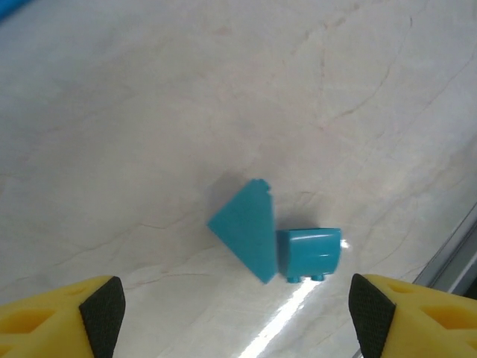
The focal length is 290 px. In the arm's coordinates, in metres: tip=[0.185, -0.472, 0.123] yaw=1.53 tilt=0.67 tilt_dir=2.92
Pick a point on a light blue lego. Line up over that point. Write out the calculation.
Light blue lego: at (308, 251)
Spot straight below the gripper: (214, 264)
Error right in the picture ≈ 0.052 m
Error up in the picture ≈ 0.008 m
Picture right, in the arm's axes = (cos(yaw), sin(yaw)) = (cos(1.53), sin(1.53)) = (0.041, 0.999)
Picture up, in the arm's axes = (-sin(yaw), cos(yaw)) = (-0.999, 0.041)
Move = error right · picture right + error up · picture up = 0.052 · (0.041, 0.999) + 0.008 · (-0.999, 0.041) = (-0.006, 0.052) m
Target = tip + move = (0.185, -0.472) + (-0.006, 0.052) = (0.179, -0.420) m
Distance to move = √((-0.006)² + 0.052²) = 0.052 m
Already lined up (within 0.02 m)? 0.052 ≥ 0.02, so no
